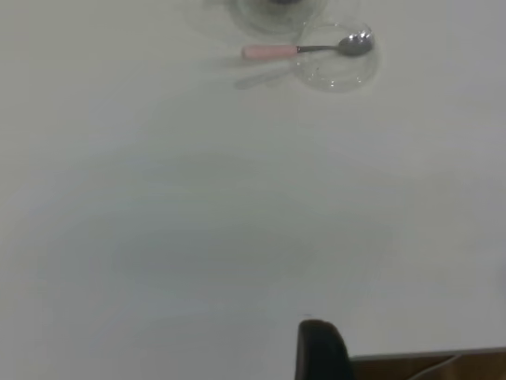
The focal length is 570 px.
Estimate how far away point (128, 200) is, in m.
0.514
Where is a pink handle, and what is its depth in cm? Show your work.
Position in the image: (252, 51)
Endpoints: (241, 52), (296, 52)
Size in pixels = 296 − 241 = 55 px
Actual size ≈ 5.6 cm
Depth = focal length × actual size ÷ size in pixels = 570 × 5.6 ÷ 55 = 58.0 cm
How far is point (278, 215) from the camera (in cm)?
50.8
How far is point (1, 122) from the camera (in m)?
0.548
